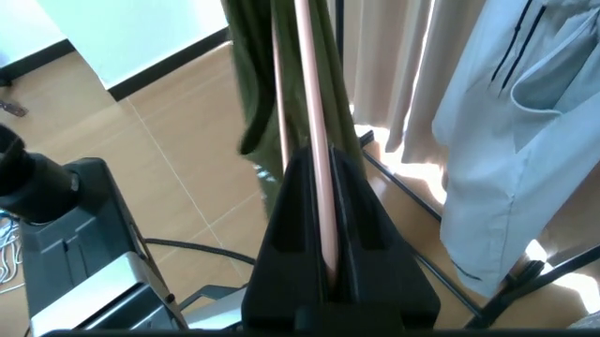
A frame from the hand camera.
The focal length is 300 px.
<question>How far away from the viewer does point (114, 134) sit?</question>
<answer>Relative to the camera, point (114, 134) sits at a depth of 1.66 m.</answer>
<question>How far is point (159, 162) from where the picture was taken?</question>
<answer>In camera coordinates, point (159, 162) has a depth of 1.48 m.</answer>
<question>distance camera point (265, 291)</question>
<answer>Seen from the camera, point (265, 291) lies at a depth of 0.08 m.</answer>
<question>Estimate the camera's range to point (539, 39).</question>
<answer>From the viewpoint of this photo, point (539, 39) is 0.36 m away.</answer>
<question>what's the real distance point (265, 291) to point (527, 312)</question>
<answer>Going straight from point (265, 291) to point (527, 312) covers 1.15 m.</answer>
